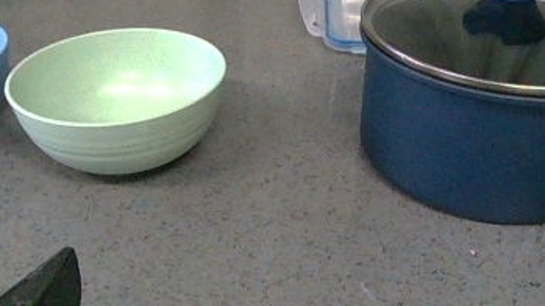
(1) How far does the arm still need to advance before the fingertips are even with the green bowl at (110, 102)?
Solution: about 31.3 centimeters
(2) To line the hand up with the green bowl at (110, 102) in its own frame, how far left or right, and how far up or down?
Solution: left 12.4 centimeters, then down 13.6 centimeters
